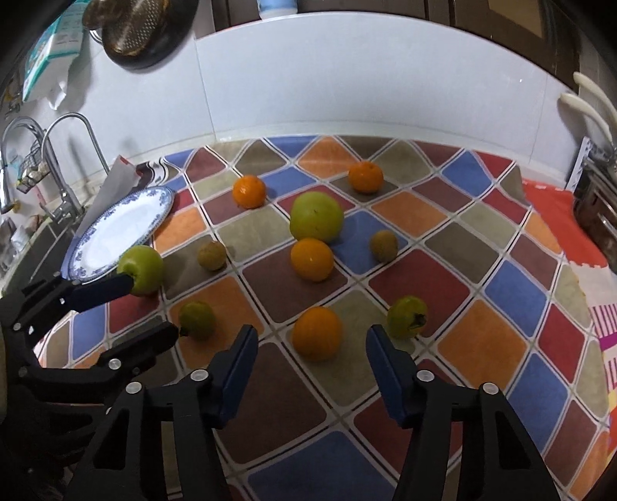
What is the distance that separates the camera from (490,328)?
14.9cm

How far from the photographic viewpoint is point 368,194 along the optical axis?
27.9cm

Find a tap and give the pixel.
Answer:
(56, 168)

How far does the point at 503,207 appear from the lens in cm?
25.3

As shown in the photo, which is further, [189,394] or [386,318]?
[386,318]

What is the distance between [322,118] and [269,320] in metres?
0.313

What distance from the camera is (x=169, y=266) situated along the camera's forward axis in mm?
222

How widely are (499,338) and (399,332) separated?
0.095 m

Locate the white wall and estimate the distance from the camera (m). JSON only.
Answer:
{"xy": [347, 89], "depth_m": 0.279}

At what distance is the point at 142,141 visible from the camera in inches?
14.32

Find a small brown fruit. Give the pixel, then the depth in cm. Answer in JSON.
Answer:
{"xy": [211, 255], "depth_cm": 20.1}

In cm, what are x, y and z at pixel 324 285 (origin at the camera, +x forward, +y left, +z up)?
(19.3, -1.1, -1.6)

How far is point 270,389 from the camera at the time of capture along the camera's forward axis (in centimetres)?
14.0

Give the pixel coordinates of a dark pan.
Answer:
(142,30)

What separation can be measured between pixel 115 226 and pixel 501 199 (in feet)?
2.030

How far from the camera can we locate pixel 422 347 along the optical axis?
0.150m

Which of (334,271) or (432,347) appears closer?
(432,347)

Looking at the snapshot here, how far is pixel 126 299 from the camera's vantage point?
0.195 metres

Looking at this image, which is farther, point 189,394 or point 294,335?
point 294,335

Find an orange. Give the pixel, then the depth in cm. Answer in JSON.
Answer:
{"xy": [316, 332], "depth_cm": 14.1}

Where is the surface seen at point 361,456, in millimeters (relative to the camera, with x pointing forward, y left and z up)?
(106, -30, -115)

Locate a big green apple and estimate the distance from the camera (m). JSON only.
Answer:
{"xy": [316, 216], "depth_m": 0.193}

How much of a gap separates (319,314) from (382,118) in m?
0.320
